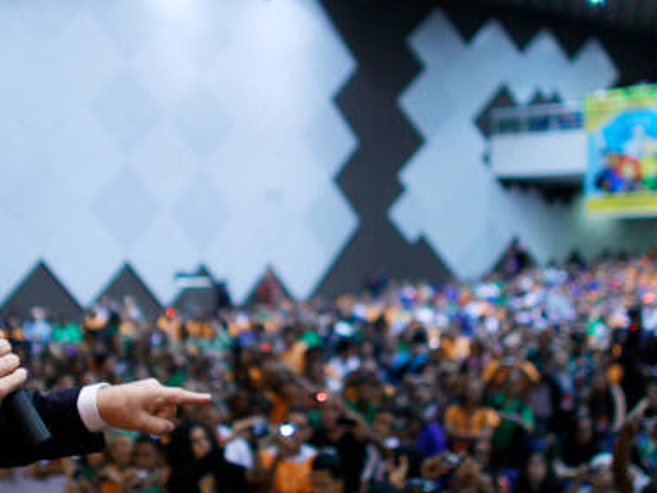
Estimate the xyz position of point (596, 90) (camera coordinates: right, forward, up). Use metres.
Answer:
(5.41, 18.32, 3.15)

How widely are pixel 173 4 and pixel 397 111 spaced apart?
188 inches

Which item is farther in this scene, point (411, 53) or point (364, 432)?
point (411, 53)

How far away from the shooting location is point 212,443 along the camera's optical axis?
14.2 ft

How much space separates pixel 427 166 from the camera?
16.7 meters

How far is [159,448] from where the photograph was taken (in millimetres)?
4610

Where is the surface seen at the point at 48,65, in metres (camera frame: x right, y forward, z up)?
(-3.67, 11.81, 2.37)

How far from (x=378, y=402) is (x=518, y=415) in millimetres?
949

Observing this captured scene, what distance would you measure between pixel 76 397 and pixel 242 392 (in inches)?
211

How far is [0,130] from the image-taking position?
11.3 meters

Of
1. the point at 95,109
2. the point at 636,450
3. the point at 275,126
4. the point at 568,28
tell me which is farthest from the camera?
the point at 568,28

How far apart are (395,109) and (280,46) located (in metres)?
2.69

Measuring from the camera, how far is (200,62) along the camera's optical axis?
1352 centimetres

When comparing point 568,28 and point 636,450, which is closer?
point 636,450

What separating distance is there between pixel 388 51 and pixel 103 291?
276 inches

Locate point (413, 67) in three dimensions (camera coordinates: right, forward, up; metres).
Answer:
(1.55, 16.57, 3.27)

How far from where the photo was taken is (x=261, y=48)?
47.1ft

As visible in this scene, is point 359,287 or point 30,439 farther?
point 359,287

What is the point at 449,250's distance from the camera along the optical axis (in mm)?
16906

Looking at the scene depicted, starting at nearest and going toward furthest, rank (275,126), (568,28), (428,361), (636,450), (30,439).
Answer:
1. (30,439)
2. (636,450)
3. (428,361)
4. (275,126)
5. (568,28)

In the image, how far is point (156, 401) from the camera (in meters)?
1.25

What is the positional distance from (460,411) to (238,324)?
6.25 metres

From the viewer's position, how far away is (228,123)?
1379 cm
